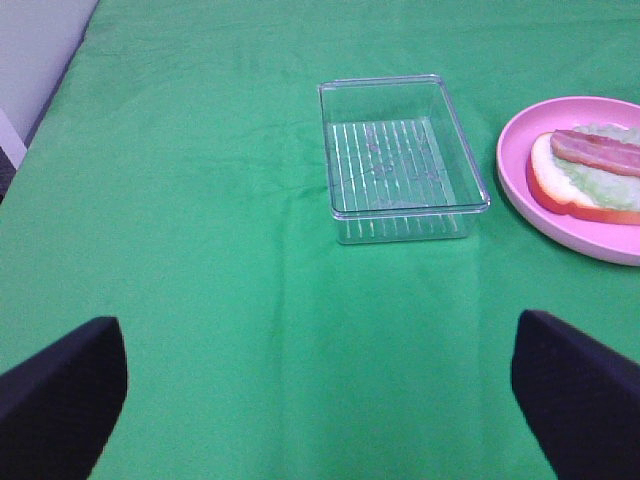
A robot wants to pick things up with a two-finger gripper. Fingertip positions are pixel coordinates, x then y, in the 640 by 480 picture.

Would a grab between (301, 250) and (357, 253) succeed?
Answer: No

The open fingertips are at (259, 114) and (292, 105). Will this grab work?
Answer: No

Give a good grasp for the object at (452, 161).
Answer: [[304, 183], [352, 183]]

